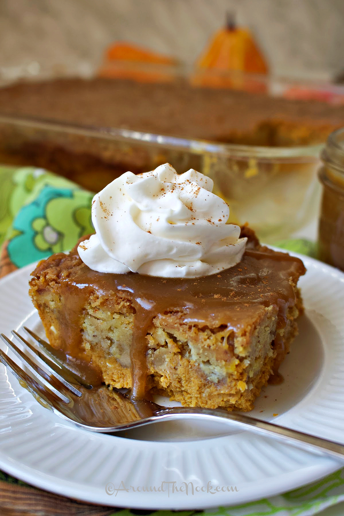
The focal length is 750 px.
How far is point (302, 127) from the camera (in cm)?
43.8
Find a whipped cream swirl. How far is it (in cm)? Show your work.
Location: (161, 227)
Edge pixels: (93, 224), (238, 228)
Size in the image = √((238 − 93)² + (228 − 224)²) = 145 px
Actual size ≈ 4.6 cm
Distance = focal length × actual size ÷ size in the image = 750 × 4.6 ÷ 145 = 23.8 cm
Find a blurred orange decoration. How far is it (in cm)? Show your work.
Location: (137, 64)
Edge pixels: (105, 59), (174, 69)
Size in the image = √((174 − 105)² + (69 − 59)²) = 70 px
Actual size ≈ 5.3 cm
Distance = focal length × actual size ÷ size in the image = 750 × 5.3 ÷ 70 = 56.8 cm
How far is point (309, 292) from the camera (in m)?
0.275
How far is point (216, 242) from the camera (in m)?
0.242
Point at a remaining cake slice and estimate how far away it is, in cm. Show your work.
Location: (176, 324)
Edge pixels: (40, 316), (296, 330)
Size in the image = √((296 − 40)² + (330 − 316)²) = 256 px
Actual size ≈ 7.8 cm
Distance = focal length × actual size ÷ size in the image = 750 × 7.8 ÷ 256 = 22.9 cm
